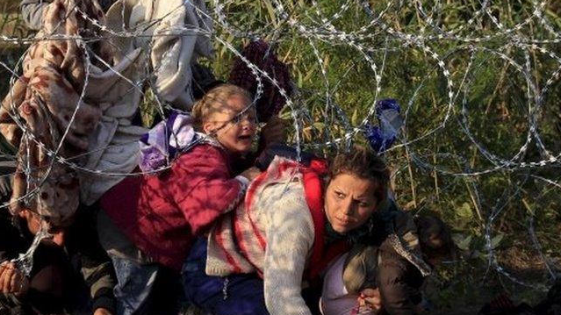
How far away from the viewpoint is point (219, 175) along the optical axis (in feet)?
13.9

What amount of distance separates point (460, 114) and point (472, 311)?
1305mm

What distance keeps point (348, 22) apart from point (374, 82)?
0.36 metres

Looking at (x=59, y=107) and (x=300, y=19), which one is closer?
(x=59, y=107)

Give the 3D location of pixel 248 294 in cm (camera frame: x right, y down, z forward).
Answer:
(-11, 46, 421)

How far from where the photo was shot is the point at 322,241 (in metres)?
4.19

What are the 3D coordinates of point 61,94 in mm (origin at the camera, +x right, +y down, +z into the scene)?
(-747, -215, 4224)

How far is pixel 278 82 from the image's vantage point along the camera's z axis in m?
4.98

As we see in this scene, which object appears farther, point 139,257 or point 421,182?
point 421,182

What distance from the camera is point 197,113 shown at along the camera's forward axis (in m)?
4.37

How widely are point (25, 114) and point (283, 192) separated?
2.94ft

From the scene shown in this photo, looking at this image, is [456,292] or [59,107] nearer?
[59,107]

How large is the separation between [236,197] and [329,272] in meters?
0.42

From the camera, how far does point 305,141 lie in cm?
596

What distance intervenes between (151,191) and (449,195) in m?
2.06

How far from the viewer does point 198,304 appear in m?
4.31

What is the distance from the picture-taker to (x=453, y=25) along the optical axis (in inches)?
262

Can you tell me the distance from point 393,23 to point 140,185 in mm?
2401

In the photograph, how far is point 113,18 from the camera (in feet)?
14.9

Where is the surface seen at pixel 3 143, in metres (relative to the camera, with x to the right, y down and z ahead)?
(-1.17, -0.06, 5.22)

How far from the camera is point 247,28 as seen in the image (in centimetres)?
622
